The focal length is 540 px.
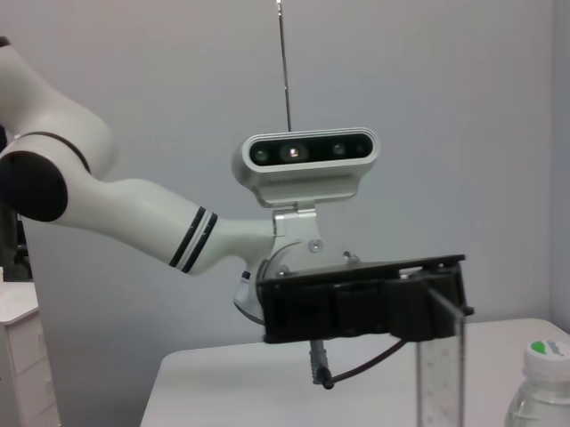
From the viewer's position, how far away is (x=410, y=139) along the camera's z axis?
2.636ft

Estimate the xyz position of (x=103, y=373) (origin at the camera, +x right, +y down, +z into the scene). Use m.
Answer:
(-0.289, 0.245, 0.841)

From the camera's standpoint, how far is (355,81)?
2.558 feet

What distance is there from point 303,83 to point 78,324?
0.493m

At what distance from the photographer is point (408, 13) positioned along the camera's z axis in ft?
2.511

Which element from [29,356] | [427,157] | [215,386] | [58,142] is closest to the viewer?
[58,142]

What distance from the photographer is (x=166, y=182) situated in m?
0.791

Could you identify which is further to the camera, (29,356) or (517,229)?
(29,356)

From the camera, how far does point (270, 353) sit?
79.0cm

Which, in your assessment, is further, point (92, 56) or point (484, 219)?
point (484, 219)

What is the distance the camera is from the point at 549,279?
0.865 meters

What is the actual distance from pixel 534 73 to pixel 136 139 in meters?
0.587

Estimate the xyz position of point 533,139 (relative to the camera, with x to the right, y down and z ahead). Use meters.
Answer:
(0.365, -0.114, 0.819)

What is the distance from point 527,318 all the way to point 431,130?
13.40 inches

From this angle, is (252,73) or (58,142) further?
(252,73)

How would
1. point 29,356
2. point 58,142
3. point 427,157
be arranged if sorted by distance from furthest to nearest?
point 29,356 > point 427,157 > point 58,142

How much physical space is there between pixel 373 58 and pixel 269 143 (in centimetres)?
41.9

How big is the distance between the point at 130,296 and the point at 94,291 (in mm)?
52

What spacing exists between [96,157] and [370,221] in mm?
462

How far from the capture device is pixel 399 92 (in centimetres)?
78.8

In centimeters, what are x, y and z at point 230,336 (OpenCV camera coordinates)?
(-9.5, 19.1, 84.4)

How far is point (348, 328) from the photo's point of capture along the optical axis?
1.067 ft

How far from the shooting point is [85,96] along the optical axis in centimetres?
75.6
